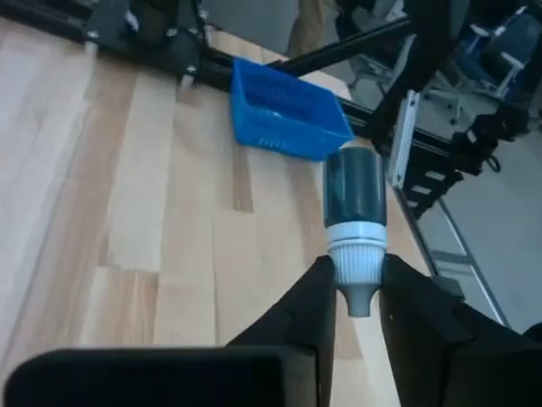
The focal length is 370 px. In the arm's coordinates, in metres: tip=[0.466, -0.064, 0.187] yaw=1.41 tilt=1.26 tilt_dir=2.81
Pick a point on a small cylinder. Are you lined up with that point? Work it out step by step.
Small cylinder: pixel (356, 209)
Spot straight below the gripper: (360, 270)
Offset right in the image ~ -0.009 m
Offset up in the image ~ 0.008 m
Image right, in the arm's axes = (cos(yaw), sin(yaw)) = (cos(1.41), sin(1.41)) = (0.160, 0.987)
Image up, in the arm's axes = (-sin(yaw), cos(yaw)) = (-0.987, 0.160)
Move = offset right * image right + offset up * image up = -0.009 * (0.160, 0.987) + 0.008 * (-0.987, 0.160) = (-0.009, -0.008) m
Target = tip + move = (0.466, -0.064) + (-0.009, -0.008) = (0.457, -0.072) m
Distance to move = sqrt((-0.009)**2 + (-0.008)**2) = 0.012 m
Lined up (within 0.02 m)? 0.012 < 0.02, so yes
